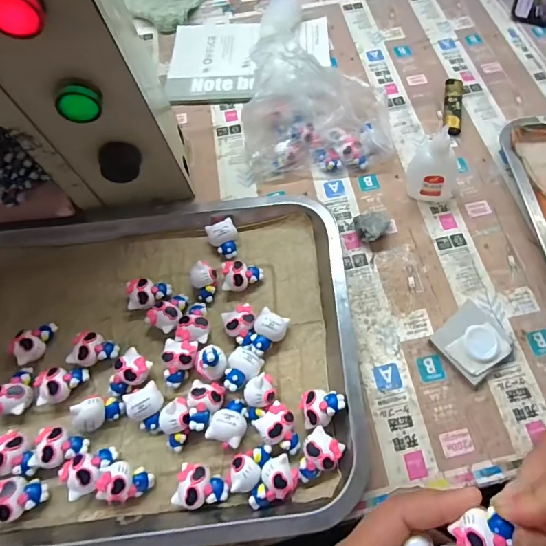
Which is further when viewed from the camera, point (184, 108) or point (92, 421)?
point (184, 108)

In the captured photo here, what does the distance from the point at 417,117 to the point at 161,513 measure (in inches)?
16.98

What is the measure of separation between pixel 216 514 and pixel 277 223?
0.232 m

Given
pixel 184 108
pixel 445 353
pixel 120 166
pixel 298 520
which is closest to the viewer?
pixel 298 520

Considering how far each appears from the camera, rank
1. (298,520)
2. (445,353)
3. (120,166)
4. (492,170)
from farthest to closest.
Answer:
(492,170), (120,166), (445,353), (298,520)

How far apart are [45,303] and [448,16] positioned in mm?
575

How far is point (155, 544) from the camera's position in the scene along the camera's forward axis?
31.4 centimetres

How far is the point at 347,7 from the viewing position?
53.1cm

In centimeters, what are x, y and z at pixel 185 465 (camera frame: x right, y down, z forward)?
(-5.7, 13.2, 32.0)

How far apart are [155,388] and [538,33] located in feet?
1.930

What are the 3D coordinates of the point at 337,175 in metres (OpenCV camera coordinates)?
(0.070, -0.103, 0.422)

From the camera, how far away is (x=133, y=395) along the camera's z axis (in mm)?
345

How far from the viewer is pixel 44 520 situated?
13.07 inches

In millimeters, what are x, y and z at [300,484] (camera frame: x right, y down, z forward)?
(23, 147, 314)

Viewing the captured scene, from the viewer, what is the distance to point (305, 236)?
1.280 feet

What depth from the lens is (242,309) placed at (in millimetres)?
356

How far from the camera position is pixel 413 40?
49.2 cm

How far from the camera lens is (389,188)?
0.409m

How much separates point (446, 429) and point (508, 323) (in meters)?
0.104

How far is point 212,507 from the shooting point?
31.2 centimetres

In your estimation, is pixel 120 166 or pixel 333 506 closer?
pixel 333 506

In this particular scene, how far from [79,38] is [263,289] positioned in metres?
0.227

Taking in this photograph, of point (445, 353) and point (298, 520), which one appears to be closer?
point (298, 520)
